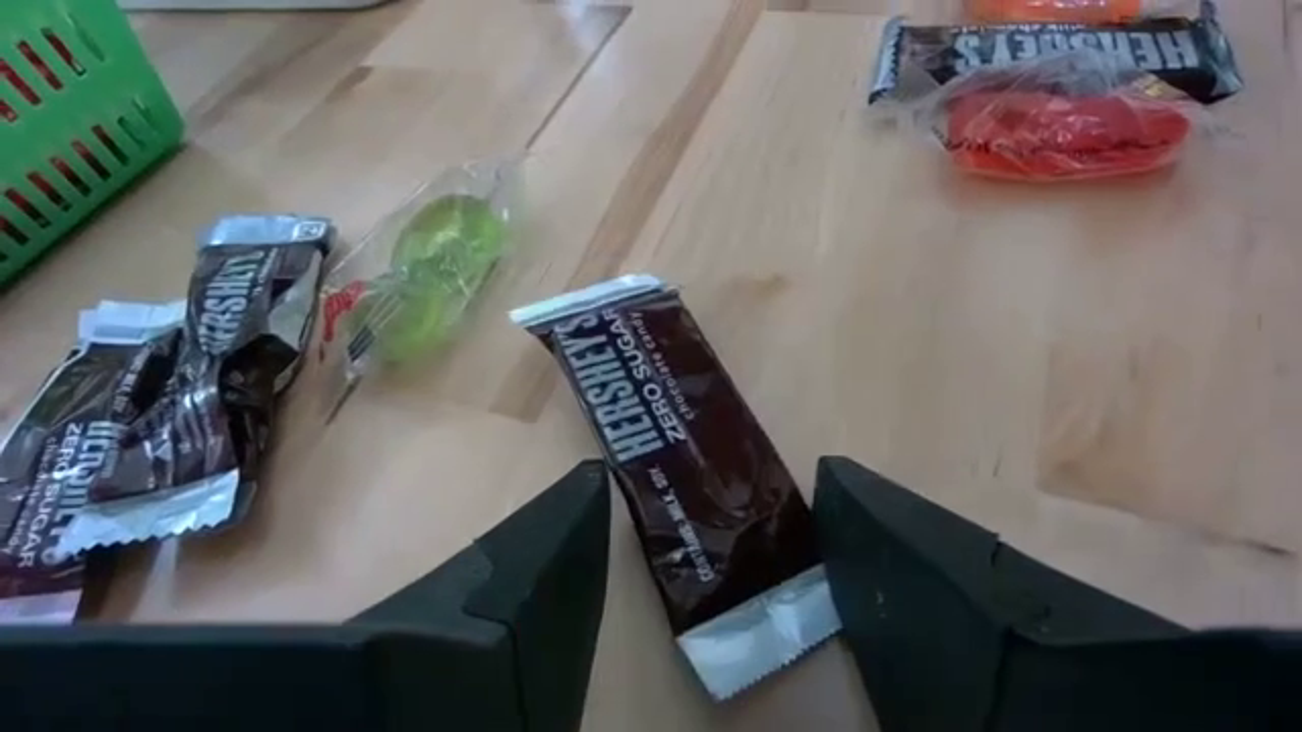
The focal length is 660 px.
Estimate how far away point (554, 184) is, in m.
0.165
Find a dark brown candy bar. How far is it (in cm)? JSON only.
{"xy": [713, 495], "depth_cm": 10.2}
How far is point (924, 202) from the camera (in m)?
0.140
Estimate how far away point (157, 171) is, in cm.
20.2
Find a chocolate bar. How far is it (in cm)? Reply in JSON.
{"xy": [1176, 49], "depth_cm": 14.1}
